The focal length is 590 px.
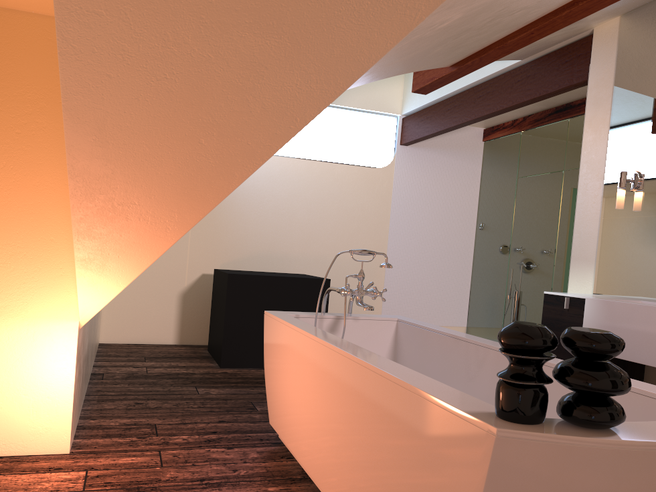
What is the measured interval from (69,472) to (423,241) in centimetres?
472

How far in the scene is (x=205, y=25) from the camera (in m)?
1.31

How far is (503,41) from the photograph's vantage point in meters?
2.92

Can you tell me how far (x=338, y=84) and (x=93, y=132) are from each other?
65cm

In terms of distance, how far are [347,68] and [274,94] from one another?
195 millimetres

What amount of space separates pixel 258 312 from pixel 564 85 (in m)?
2.81

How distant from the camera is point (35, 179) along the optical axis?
8.40 feet

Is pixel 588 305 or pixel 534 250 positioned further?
pixel 534 250

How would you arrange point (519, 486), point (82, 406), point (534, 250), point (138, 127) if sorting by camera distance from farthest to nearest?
1. point (534, 250)
2. point (82, 406)
3. point (138, 127)
4. point (519, 486)

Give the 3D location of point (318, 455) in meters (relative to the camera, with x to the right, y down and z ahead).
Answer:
(-0.03, 0.79, 2.22)

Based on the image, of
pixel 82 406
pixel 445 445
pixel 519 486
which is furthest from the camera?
pixel 82 406

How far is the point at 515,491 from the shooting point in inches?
46.8

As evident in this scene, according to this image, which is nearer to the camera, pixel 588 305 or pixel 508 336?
pixel 508 336

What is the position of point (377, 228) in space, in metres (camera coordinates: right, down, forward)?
(0.53, -0.18, 6.35)

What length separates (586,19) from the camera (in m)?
3.33

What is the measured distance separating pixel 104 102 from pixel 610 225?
2.99 metres

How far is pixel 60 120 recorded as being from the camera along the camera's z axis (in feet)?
8.53

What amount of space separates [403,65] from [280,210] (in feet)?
11.8

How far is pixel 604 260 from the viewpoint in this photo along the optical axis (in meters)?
3.50

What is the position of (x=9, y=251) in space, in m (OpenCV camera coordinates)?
(-1.36, 0.02, 2.53)

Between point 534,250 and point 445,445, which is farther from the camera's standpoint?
point 534,250

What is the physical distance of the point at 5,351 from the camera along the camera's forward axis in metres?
2.53

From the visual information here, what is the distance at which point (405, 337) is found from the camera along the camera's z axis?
3119 mm
